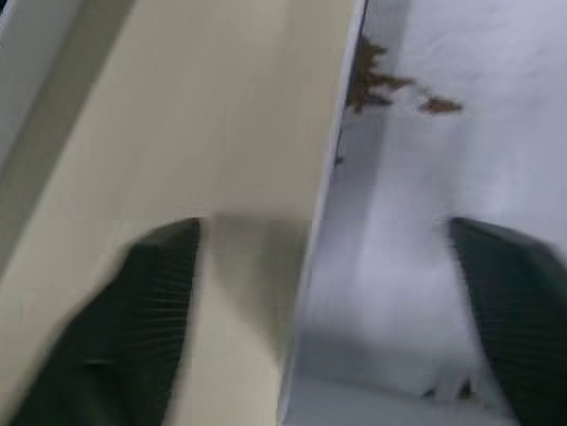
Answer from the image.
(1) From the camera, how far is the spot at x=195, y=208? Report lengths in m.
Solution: Its depth is about 0.111 meters.
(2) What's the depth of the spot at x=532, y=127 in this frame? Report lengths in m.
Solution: It's about 0.110 meters away.
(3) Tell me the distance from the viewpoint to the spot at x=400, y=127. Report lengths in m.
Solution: I'd say 0.111 meters.
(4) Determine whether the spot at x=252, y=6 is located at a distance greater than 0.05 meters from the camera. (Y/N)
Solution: Y
